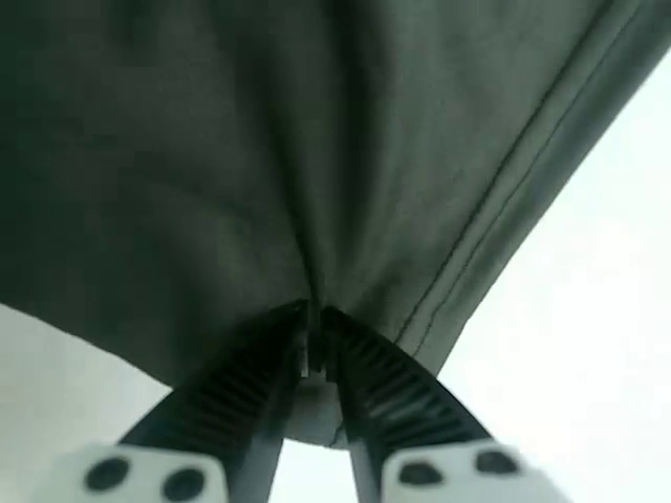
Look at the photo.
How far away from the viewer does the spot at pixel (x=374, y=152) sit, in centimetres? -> ~12.3 cm
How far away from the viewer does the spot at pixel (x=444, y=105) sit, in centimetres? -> ~12.3 cm
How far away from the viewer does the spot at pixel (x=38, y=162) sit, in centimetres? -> ~12.2 cm
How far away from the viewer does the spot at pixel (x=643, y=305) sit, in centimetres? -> ~14.1 cm
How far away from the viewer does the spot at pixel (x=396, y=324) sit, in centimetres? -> ~14.0 cm
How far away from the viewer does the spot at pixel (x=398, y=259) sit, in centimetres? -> ~13.5 cm
